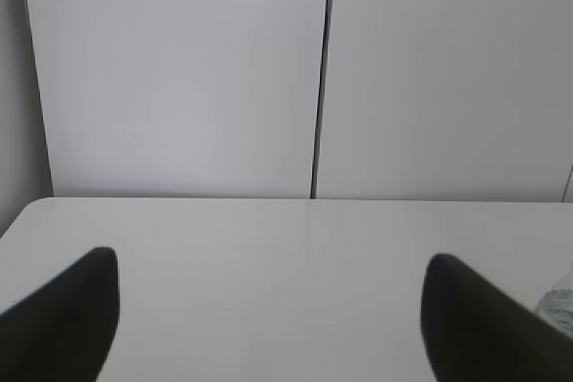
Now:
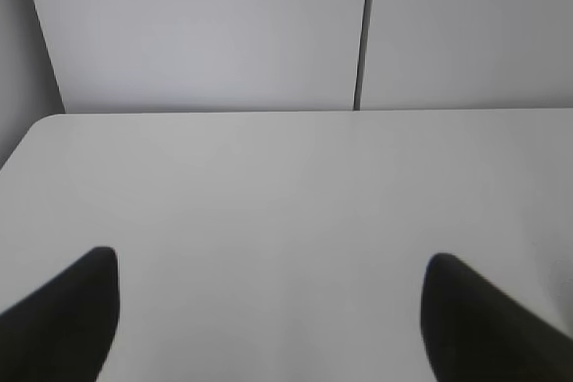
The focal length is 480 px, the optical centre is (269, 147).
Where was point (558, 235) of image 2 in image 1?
hidden
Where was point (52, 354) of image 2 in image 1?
on the gripper
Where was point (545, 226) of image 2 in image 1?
hidden
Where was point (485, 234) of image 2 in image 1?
hidden
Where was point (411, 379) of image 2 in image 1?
out of view
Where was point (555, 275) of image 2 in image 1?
hidden
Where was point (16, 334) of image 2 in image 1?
on the gripper
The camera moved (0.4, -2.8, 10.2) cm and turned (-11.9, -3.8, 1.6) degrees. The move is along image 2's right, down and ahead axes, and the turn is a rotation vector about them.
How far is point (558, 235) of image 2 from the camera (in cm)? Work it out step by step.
In image 1: hidden, so can't triangulate
Estimated depth ~ 46.0 cm
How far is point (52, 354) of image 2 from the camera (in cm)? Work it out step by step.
In image 1: it moves with the camera, so can't triangulate
Estimated depth ~ 8.6 cm
